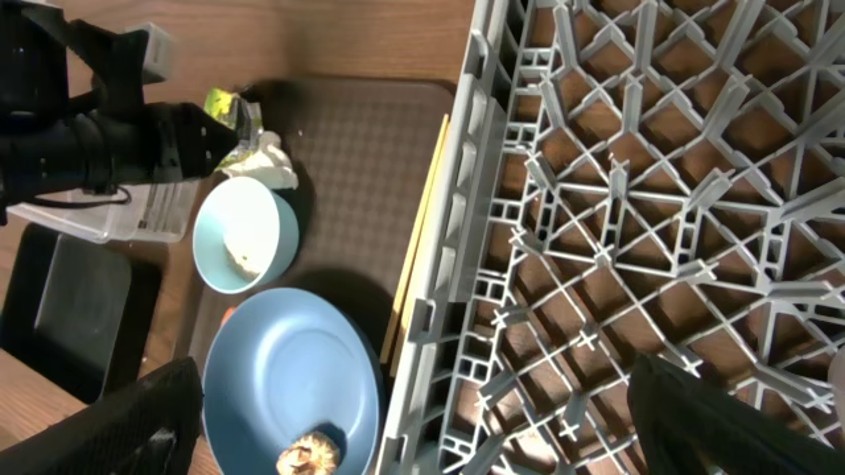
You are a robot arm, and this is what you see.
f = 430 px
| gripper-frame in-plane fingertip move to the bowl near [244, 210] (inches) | 7.5 to the left / 3.8 down |
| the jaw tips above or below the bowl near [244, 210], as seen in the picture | below |
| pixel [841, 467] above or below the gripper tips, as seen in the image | below |
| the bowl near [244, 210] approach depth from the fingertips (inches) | 14.1 |
